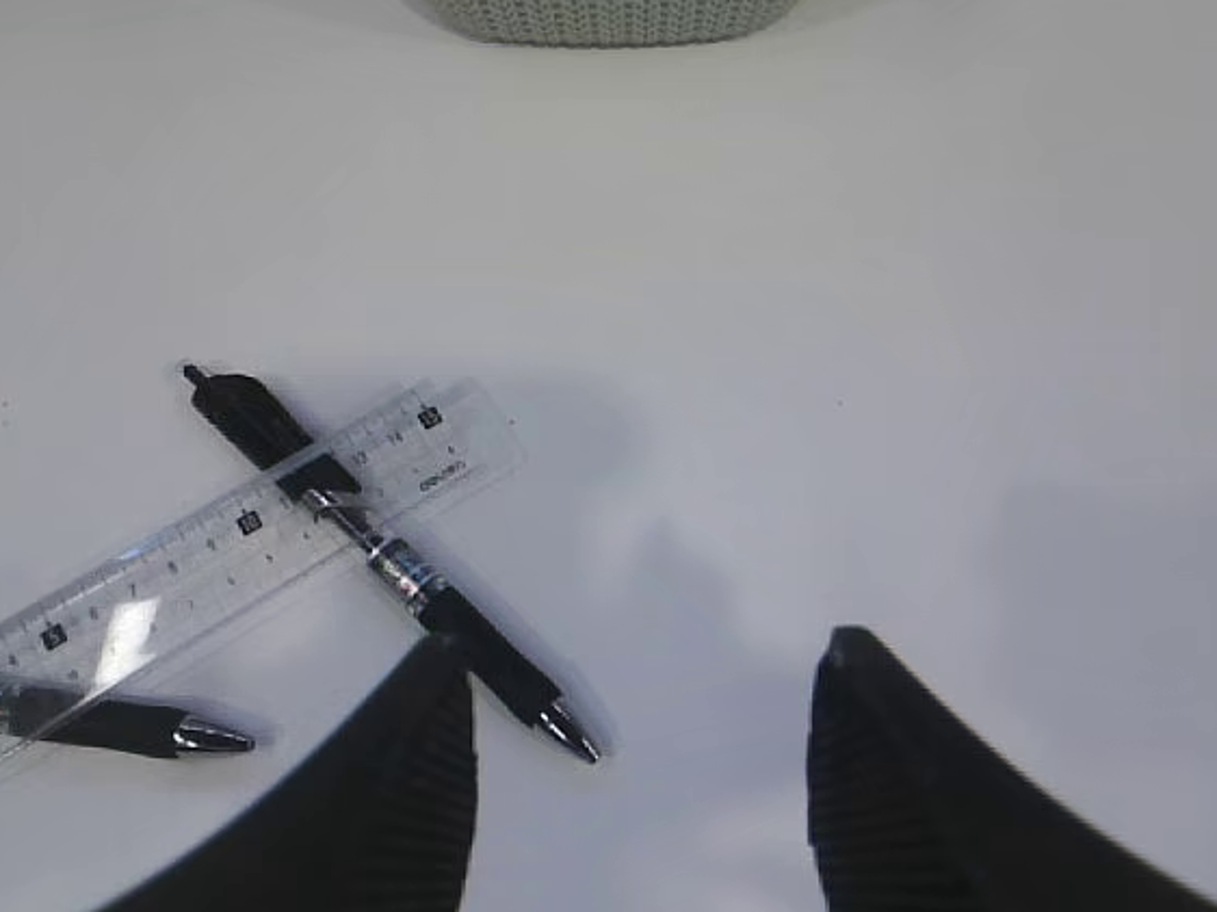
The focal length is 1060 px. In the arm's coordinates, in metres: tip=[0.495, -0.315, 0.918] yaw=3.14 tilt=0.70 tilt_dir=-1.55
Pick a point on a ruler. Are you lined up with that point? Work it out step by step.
Ruler: at (429, 447)
Going straight down, the gripper lands at: (638, 705)
Gap right in the picture ≈ -0.052 m
Gap up in the picture ≈ 0.063 m
Picture right, in the arm's axes = (cos(yaw), sin(yaw)) = (cos(3.14), sin(3.14)) = (-1.000, 0.002)
Picture up, in the arm's axes = (-sin(yaw), cos(yaw)) = (-0.002, -1.000)
Move = gap right × picture right + gap up × picture up = -0.052 × (-1.000, 0.002) + 0.063 × (-0.002, -1.000) = (0.052, -0.063) m
Goal = tip + move = (0.495, -0.315) + (0.052, -0.063) = (0.547, -0.378) m
Distance to move = √(0.052² + (-0.063)²) = 0.082 m
Lined up (within 0.02 m)? 0.082 ≥ 0.02, so no
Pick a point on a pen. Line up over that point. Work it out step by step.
Pen: at (1, 707)
Going straight down, the gripper lands at: (638, 705)
Gap right in the picture ≈ -0.145 m
Gap up in the picture ≈ 0.001 m
Picture right, in the arm's axes = (cos(yaw), sin(yaw)) = (cos(3.14), sin(3.14)) = (-1.000, 0.002)
Picture up, in the arm's axes = (-sin(yaw), cos(yaw)) = (-0.002, -1.000)
Move = gap right × picture right + gap up × picture up = -0.145 × (-1.000, 0.002) + 0.001 × (-0.002, -1.000) = (0.145, -0.001) m
Goal = tip + move = (0.495, -0.315) + (0.145, -0.001) = (0.640, -0.316) m
Distance to move = √(0.145² + (-0.001)²) = 0.145 m
Lined up before moving (within 0.02 m)? 0.145 ≥ 0.02, so no
